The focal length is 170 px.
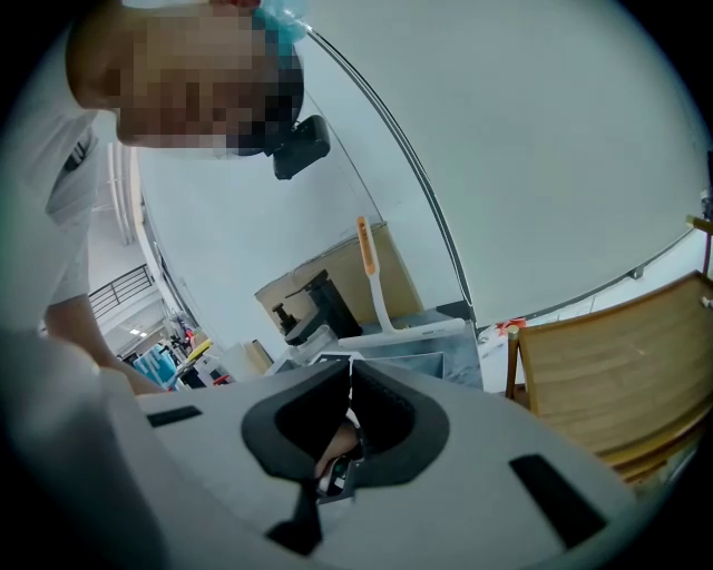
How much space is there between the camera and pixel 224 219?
0.555 m

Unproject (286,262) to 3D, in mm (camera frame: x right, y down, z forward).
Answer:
(-219, -65, 497)

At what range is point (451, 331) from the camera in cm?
23.5

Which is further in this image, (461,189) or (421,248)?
(461,189)

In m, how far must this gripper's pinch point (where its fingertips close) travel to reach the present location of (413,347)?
0.195

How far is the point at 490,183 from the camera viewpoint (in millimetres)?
318

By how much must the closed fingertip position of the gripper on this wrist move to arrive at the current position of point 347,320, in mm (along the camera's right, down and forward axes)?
(-16, 30, 261)

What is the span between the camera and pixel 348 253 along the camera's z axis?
1.233 ft

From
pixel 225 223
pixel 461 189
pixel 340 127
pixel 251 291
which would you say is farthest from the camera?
pixel 251 291

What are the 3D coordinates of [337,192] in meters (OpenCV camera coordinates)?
(-0.045, -0.203, 0.347)

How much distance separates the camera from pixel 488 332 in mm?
606

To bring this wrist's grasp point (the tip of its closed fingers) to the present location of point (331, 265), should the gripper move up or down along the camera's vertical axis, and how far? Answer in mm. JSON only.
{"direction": "up", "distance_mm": 96}

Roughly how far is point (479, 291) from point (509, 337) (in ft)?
0.698

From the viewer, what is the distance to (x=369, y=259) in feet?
1.000

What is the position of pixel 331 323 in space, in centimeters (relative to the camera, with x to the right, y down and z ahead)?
(-5.6, 8.8, 35.5)

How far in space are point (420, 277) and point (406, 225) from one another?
0.366ft

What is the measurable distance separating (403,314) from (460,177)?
370 mm

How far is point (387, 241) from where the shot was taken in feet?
1.065

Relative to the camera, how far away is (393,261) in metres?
0.336

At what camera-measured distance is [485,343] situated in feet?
1.908

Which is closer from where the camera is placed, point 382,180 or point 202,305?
point 382,180

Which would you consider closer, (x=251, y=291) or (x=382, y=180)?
(x=382, y=180)

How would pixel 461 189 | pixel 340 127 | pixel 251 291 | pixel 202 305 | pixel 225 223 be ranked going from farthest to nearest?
pixel 202 305, pixel 251 291, pixel 225 223, pixel 461 189, pixel 340 127

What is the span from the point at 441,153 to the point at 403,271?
1.045 feet

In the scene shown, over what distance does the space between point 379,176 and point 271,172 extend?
0.315m

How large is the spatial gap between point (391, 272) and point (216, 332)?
1.762 m

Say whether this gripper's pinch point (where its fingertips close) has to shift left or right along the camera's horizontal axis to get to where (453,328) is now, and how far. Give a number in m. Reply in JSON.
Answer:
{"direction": "right", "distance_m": 0.156}
